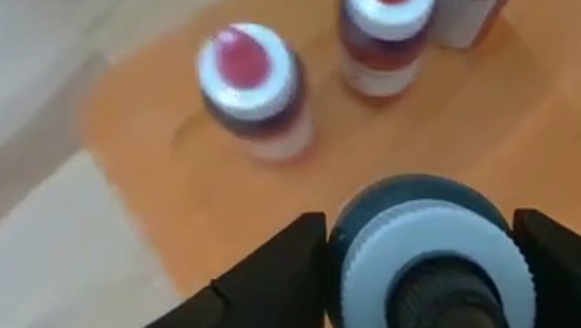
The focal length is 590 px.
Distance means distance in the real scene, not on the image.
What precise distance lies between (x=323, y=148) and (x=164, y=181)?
0.239ft

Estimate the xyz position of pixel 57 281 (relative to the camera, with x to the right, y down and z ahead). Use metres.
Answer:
(-0.101, 0.051, 0.276)

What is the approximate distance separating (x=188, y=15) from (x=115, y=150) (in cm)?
7.1

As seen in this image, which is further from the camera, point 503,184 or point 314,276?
point 503,184

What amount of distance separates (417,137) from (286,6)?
8.8 cm

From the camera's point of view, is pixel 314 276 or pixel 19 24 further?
pixel 19 24

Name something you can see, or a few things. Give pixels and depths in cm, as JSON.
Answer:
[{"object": "dark food coloring bottle", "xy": [434, 296], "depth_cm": 7.3}]

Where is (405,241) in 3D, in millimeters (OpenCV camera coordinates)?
(16, 11, 82)

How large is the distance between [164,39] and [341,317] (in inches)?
8.90

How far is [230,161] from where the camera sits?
0.901ft

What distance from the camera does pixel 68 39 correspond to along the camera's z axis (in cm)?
29.0

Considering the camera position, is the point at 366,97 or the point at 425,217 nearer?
the point at 425,217

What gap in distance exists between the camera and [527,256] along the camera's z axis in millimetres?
88

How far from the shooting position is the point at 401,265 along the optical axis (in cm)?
8.2

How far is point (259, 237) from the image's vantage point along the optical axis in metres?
0.269

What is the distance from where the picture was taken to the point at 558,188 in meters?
0.257

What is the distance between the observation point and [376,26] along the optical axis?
7.05 inches

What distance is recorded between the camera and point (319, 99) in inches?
10.78
